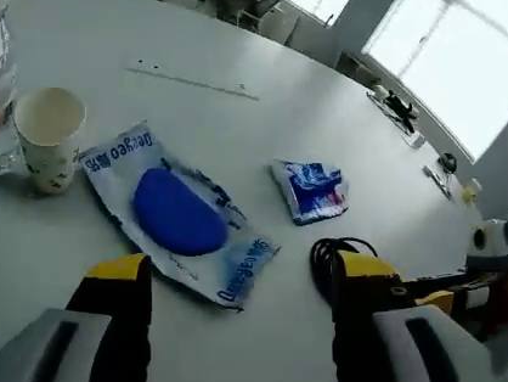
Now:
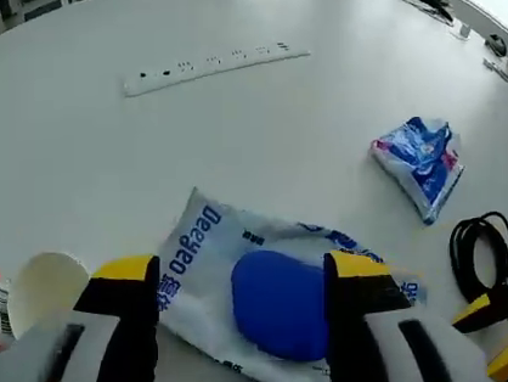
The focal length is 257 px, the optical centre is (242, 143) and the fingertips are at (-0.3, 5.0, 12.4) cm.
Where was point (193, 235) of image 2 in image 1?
[132, 141]
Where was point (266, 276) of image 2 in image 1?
[163, 185]
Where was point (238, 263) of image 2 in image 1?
[149, 171]
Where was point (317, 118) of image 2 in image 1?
[242, 133]
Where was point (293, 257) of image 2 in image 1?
[188, 186]
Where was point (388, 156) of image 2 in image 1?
[279, 166]
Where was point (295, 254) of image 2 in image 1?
[189, 186]
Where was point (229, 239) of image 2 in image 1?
[151, 156]
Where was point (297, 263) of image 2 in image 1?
[188, 190]
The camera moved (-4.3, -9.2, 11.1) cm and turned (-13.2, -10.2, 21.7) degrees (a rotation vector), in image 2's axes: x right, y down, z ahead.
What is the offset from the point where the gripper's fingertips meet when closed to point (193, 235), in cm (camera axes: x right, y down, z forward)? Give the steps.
Same point in image 1: (132, 141)
Lens distortion: small
Corrected for the turn = (132, 141) rotated by (13.2, 10.2, -21.7) degrees = (177, 115)
Shift in y = 115 − 235 = -120 px
Pixels from centre = 115 − 143 = -28 px
Depth = (focal length × move down − pixels from centre × move ahead) ÷ shift = (257 × (-9.2) − (-28) × 11.1) ÷ (-120) = (-2364.4 − (-310.8)) ÷ (-120) = -2053.6 ÷ (-120) = 17.1 cm
Right of the camera ≈ -3.5 cm
Down from the camera ≈ 6.5 cm
From the fingertips = (right, down, depth) − fingertips = (-3.5, 6.5, 17.1) − (-0.3, 5.0, 12.4) = (-3.2, 1.5, 4.7) cm
Between the fingers? no
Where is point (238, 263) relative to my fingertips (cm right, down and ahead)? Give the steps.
Same point in image 1: (149, 171)
Lens distortion: small
Corrected for the turn = (149, 171) rotated by (13.2, 10.2, -21.7) degrees = (203, 135)
Shift in y = 135 − 263 = -128 px
Pixels from centre = 135 − 143 = -8 px
Depth = (focal length × move down − pixels from centre × move ahead) ÷ shift = (257 × (-9.2) − (-8) × 11.1) ÷ (-128) = (-2364.4 − (-88.8)) ÷ (-128) = -2275.6 ÷ (-128) = 17.8 cm
Right of the camera ≈ -0.3 cm
Down from the camera ≈ 9.0 cm
From the fingertips = (right, down, depth) − fingertips = (-0.3, 9.0, 17.8) − (-0.3, 5.0, 12.4) = (0.0, 4.0, 5.4) cm
Between the fingers? no
